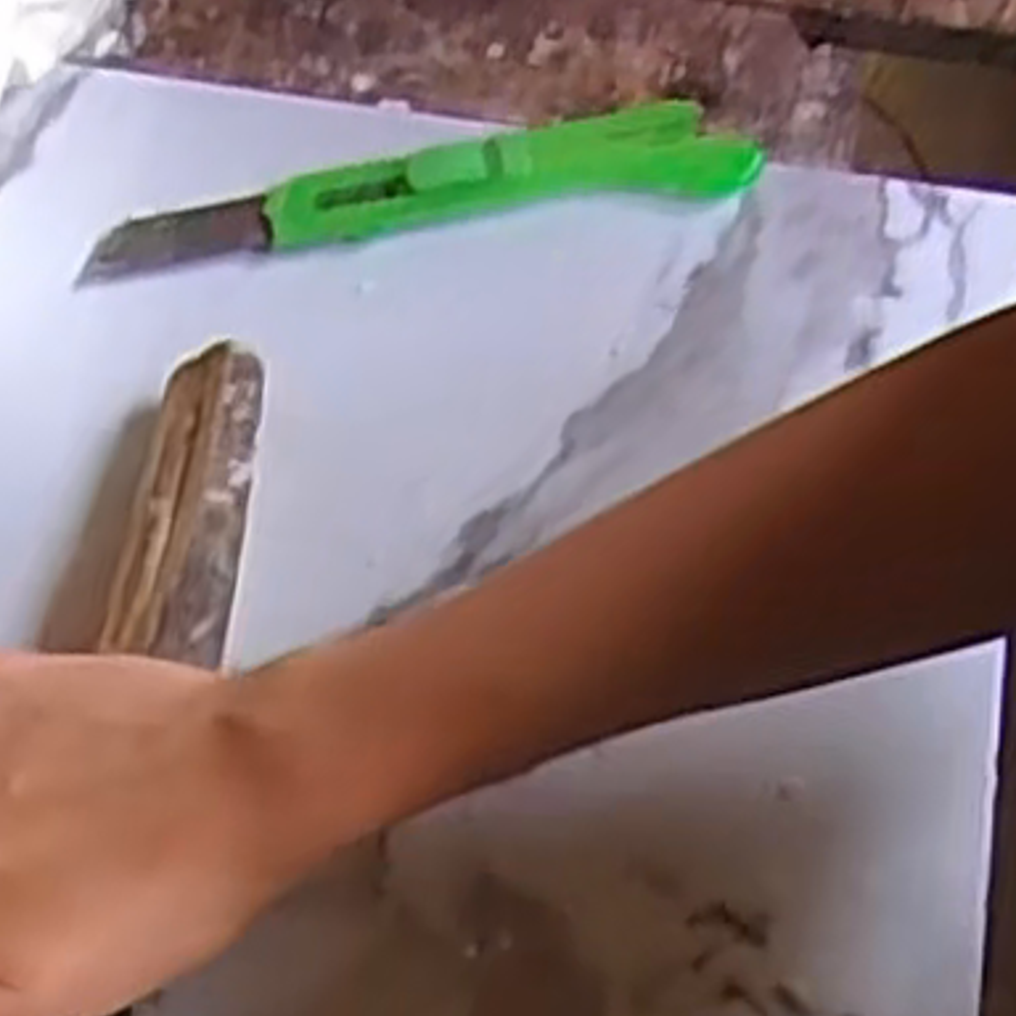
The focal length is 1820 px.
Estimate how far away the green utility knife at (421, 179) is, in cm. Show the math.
Opposite edges: (105, 235), (763, 148)
Real size across the line of sight ≈ 19.4 cm
Size in pixels = √((763 - 105)² + (235 - 148)²) = 664 px
Depth = focal length × real size / size in pixels = 1820 × 19.4 / 664 = 53.2 cm
